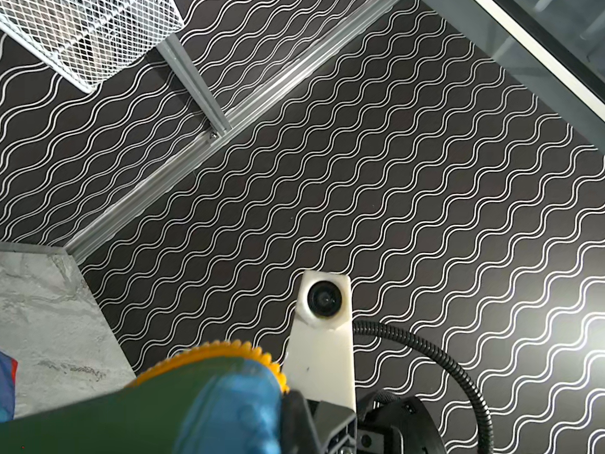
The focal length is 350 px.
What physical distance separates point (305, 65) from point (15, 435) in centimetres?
69.4

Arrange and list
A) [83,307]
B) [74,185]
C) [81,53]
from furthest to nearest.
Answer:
[83,307] > [74,185] > [81,53]

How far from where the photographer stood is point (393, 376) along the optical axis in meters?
0.619

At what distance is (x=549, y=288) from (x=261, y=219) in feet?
1.641

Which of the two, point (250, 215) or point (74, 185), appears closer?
point (74, 185)

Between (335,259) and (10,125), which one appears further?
(335,259)

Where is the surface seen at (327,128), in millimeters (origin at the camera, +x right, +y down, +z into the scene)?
(48, -186, 678)

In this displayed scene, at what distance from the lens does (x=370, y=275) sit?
2.082 ft

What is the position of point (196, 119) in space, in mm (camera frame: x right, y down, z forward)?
(-195, -185, 611)

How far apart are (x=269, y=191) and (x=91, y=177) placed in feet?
0.995

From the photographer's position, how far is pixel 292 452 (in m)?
0.073

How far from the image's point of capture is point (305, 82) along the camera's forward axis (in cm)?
69.3

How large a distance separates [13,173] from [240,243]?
357 millimetres

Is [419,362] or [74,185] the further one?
[419,362]

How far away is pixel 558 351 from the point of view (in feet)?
1.968

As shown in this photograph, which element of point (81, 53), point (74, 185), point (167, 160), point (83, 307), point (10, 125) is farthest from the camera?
point (167, 160)

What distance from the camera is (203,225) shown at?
663 millimetres

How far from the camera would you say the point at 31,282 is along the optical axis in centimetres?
50.4

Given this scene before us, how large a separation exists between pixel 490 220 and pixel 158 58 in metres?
0.597

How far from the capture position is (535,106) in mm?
657

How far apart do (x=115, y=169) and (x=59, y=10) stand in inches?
14.81

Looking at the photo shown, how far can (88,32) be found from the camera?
236mm

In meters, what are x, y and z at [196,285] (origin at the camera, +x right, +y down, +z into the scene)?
(-0.199, 0.097, 0.649)
